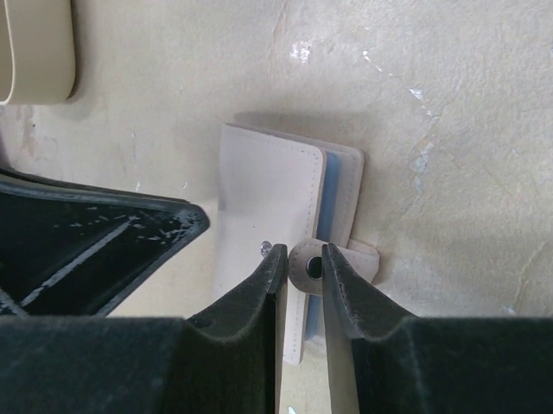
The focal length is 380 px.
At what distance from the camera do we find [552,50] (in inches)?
4.36

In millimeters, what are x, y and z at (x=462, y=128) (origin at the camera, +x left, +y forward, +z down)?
(-68, 132, -29)

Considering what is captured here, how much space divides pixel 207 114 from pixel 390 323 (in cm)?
17.6

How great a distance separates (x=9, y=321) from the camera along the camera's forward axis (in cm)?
3.6

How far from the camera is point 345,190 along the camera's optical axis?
0.161m

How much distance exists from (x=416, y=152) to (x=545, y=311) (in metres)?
0.074

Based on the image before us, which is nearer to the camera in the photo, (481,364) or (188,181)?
(481,364)

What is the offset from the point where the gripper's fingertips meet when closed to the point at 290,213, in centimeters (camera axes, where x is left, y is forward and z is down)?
(0.5, 2.1, -1.5)

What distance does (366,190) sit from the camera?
0.162 meters

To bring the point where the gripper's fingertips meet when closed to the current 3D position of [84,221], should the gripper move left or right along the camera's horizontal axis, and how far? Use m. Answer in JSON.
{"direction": "left", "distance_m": 0.087}

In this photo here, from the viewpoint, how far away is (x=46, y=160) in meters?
0.373

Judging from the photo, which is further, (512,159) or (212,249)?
(212,249)

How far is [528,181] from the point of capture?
0.121m

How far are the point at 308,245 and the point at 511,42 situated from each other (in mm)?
102

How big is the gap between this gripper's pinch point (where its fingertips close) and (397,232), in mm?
41

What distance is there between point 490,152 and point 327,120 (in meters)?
0.070

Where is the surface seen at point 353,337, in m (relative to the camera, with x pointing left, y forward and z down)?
(-0.012, 0.056, 0.020)

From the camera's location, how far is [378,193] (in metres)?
0.158

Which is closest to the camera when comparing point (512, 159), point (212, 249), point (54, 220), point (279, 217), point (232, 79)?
point (512, 159)

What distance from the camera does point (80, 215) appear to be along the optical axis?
0.507 ft

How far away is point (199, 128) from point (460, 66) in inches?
5.76

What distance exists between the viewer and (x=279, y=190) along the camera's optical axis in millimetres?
173

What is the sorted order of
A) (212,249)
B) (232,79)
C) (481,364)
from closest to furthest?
(481,364)
(232,79)
(212,249)

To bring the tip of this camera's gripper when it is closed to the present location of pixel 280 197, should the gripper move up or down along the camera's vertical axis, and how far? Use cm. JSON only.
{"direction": "up", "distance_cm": 2.2}

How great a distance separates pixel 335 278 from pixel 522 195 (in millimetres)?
75

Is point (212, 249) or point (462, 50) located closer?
point (462, 50)

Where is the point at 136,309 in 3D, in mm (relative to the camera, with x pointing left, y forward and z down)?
(114, 316, 84)
